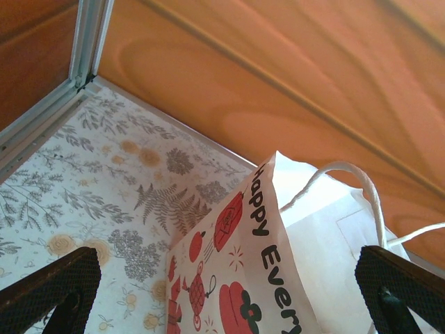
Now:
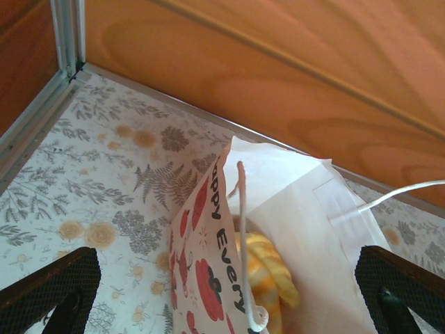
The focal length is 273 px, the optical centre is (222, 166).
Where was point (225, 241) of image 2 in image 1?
[277, 258]
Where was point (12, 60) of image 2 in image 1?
[29, 58]
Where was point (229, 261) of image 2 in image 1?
[280, 283]
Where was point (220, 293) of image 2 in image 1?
[258, 323]
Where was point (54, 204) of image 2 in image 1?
[46, 214]
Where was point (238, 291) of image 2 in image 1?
[290, 318]
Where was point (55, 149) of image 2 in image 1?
[56, 155]
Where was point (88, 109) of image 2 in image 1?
[95, 120]
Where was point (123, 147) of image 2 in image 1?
[127, 163]
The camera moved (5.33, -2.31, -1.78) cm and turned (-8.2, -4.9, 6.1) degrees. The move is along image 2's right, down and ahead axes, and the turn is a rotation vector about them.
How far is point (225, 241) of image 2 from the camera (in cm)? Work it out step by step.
Same point in image 1: (277, 258)
Lens distortion: small
Without the rotation = (277, 258) rotated by (8.2, 4.9, -6.1) degrees = (307, 210)
Parallax in x = 307 - 225 = 82 px
Pixels from centre = 307 - 222 = 85 px
Depth = (focal length · move right - pixels from centre · move ahead) / parallax = (273 · 5.33 - 85 · (-1.78)) / 82 = (1455.09 - (-151.3)) / 82 = 1606.39 / 82 = 19.6 cm
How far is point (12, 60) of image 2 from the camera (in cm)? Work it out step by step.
Same point in image 1: (29, 58)
Lens distortion: small
Without the rotation = (29, 58) rotated by (8.2, 4.9, -6.1) degrees = (39, 39)
Parallax in x = 39 - 12 = 27 px
Pixels from centre = 39 - 222 = -183 px
Depth = (focal length · move right - pixels from centre · move ahead) / parallax = (273 · 5.33 - (-183) · (-1.78)) / 27 = (1455.09 - 325.74) / 27 = 1129.35 / 27 = 41.8 cm
